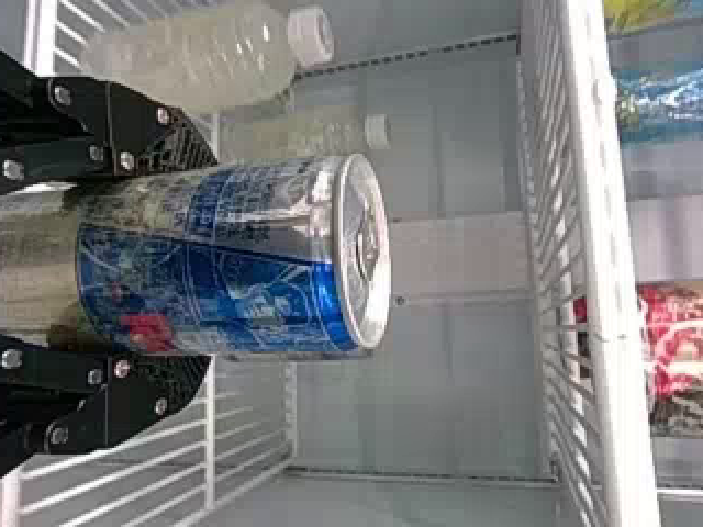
Give me the direct distance from the spot at (592, 152) to the can near (231, 258). Use m.
0.133
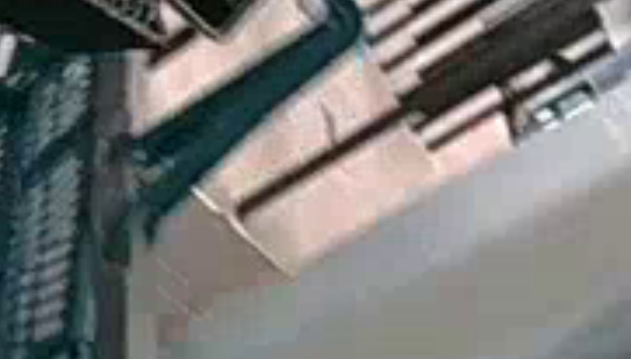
Give me the direct distance from the spot at (367, 193) to the spot at (364, 291). Use m.
1.586
